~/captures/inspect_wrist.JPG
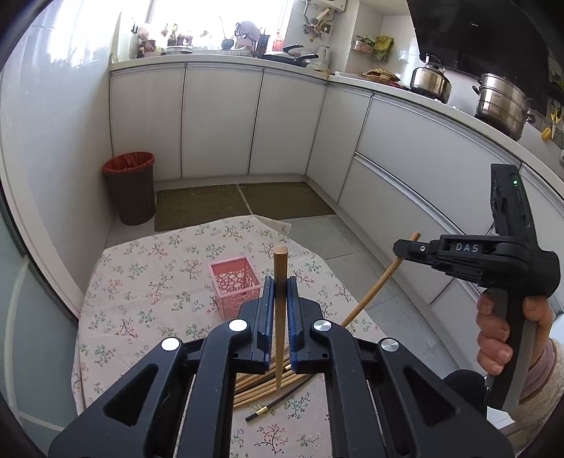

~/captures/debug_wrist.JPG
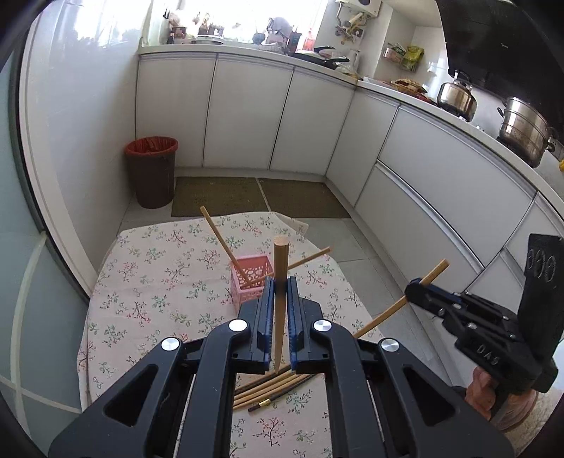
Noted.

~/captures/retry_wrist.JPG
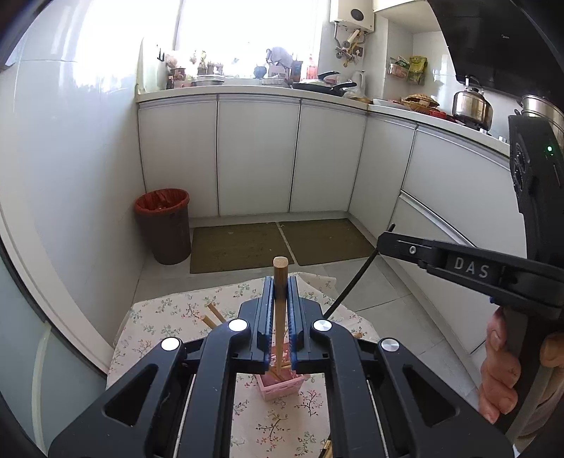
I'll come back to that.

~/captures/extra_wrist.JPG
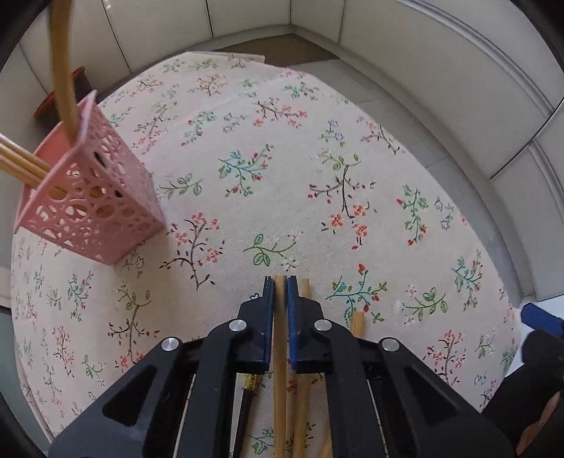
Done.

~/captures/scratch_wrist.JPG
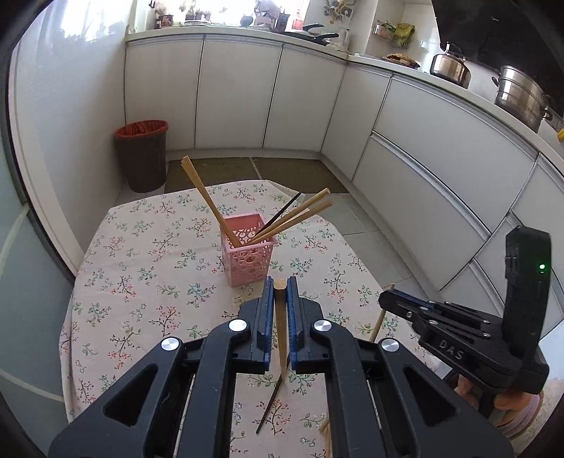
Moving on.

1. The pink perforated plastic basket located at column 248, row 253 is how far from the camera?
approximately 325mm
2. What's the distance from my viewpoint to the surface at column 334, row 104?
approximately 1160mm
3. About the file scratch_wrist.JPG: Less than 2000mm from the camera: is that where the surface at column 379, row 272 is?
yes
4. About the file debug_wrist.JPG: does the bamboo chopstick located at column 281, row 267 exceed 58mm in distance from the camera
yes
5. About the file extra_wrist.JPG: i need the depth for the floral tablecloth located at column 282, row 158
approximately 175mm
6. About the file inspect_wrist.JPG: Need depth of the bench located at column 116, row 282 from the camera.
approximately 381mm
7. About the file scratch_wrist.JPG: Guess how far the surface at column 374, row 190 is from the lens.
approximately 994mm
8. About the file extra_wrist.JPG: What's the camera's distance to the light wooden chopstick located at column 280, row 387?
approximately 108mm
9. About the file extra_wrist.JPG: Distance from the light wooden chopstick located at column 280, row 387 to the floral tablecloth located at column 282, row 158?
approximately 170mm
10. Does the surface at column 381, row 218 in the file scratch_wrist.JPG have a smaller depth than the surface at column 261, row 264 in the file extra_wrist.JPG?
no
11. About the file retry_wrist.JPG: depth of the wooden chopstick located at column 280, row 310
approximately 122mm
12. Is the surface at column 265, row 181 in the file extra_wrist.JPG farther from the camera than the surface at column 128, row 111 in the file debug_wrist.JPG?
no
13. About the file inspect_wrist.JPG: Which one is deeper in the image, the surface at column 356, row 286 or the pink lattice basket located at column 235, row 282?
the surface at column 356, row 286
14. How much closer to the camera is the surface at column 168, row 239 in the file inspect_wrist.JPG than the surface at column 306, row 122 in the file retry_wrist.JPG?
499mm
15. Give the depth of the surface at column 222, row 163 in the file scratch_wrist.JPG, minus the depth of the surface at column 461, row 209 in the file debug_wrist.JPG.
607mm
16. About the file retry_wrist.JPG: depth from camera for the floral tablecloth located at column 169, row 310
approximately 447mm
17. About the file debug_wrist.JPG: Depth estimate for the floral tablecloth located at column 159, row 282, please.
approximately 407mm
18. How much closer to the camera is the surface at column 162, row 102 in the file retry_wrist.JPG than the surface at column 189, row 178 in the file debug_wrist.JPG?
436mm
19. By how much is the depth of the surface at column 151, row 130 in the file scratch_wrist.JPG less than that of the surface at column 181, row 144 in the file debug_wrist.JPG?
171mm
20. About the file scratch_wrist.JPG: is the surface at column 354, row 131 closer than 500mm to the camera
no
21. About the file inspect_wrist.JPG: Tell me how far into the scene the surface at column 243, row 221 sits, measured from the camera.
approximately 617mm
